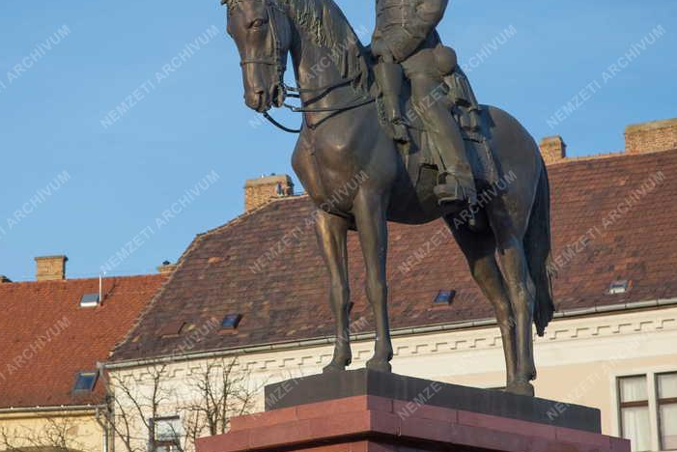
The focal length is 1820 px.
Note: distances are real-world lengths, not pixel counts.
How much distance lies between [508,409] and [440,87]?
2.49 meters

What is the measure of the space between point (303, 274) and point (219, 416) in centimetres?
464

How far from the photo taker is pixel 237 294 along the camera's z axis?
3996 centimetres

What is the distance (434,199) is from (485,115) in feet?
3.43

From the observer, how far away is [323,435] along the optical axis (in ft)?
39.8

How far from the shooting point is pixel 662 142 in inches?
1628

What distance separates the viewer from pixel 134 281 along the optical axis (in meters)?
45.7

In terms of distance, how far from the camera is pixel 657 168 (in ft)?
128

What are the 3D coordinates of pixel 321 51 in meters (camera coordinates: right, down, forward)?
(-0.13, -1.28, 13.35)

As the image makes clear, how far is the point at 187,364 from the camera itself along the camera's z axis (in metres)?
38.9

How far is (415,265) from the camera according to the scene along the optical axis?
38.7 meters

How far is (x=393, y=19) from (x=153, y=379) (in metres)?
25.4

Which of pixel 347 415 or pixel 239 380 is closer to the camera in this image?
pixel 347 415

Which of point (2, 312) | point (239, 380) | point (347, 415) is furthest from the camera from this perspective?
point (2, 312)

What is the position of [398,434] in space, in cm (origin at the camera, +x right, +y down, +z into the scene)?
(39, 137, 1206)

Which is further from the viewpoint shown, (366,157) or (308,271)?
(308,271)

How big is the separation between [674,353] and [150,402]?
1165 cm

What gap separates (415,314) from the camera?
37.0 m

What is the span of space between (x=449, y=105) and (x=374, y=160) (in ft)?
2.93

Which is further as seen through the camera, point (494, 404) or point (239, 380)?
point (239, 380)

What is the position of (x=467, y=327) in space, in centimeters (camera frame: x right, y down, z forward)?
(257, 202, 3630)

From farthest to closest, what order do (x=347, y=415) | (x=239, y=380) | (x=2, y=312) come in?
(x=2, y=312), (x=239, y=380), (x=347, y=415)

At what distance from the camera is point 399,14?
1398cm
